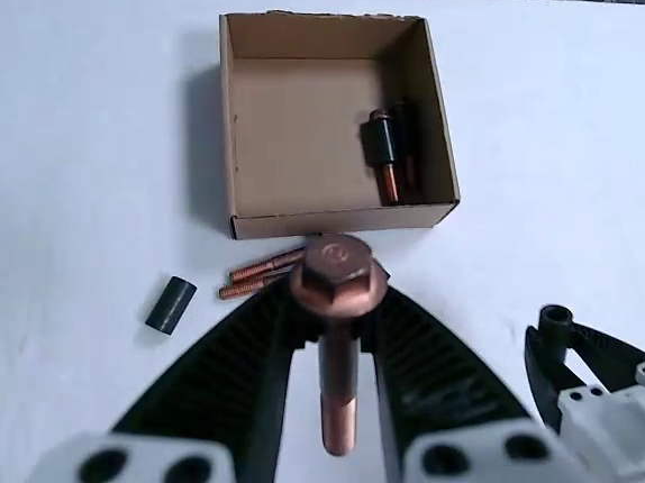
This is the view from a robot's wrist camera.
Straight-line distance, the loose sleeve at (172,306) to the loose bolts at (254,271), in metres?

My estimate is 0.058 m.

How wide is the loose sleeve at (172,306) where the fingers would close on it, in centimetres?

About 1.9 cm, judging by the image.

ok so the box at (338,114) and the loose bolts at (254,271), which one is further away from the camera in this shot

The box.

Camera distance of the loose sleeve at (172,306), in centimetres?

32.4 cm from the camera.

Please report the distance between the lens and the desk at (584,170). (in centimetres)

Close to 43.5 cm.

